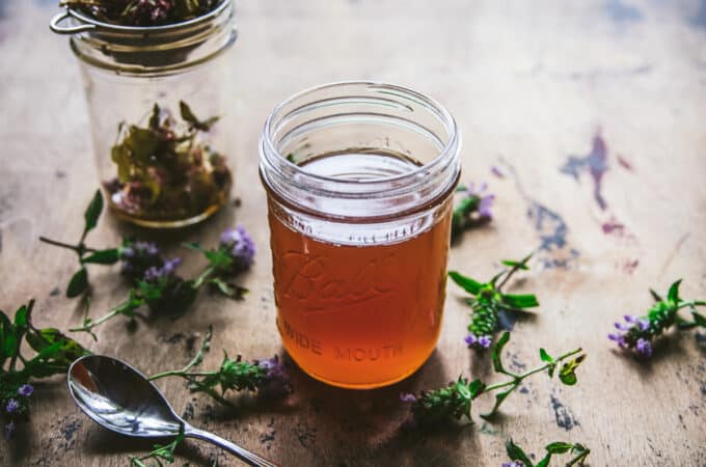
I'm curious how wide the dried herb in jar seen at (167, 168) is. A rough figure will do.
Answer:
Looks like 3 in.
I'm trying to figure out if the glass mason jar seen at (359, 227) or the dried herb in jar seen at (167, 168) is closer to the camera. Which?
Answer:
Closer: the glass mason jar
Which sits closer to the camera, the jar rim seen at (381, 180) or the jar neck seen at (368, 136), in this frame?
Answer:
the jar rim
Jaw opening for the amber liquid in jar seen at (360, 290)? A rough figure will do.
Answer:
It's about 3 in across.
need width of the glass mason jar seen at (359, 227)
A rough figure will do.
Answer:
Maybe 3 in.
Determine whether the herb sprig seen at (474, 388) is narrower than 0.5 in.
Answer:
No.
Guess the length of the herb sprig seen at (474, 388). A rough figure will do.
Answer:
close to 3 in
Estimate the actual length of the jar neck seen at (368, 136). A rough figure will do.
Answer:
That's around 4 in.
